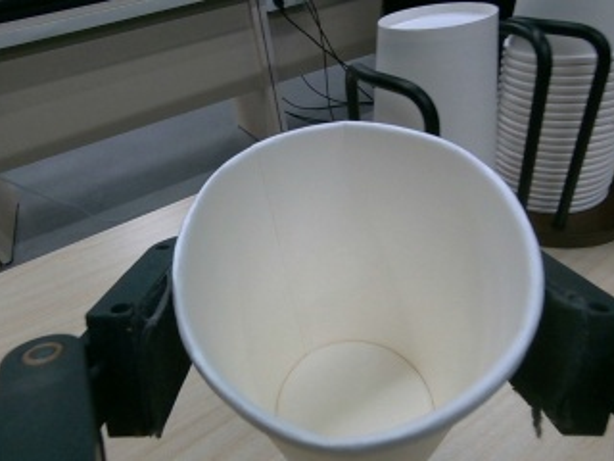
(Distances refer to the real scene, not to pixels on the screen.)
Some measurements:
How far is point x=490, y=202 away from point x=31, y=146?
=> 157.8 cm
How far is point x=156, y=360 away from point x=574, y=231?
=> 26.4 cm
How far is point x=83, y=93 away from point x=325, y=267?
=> 145.7 cm
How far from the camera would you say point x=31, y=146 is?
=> 132.8 cm
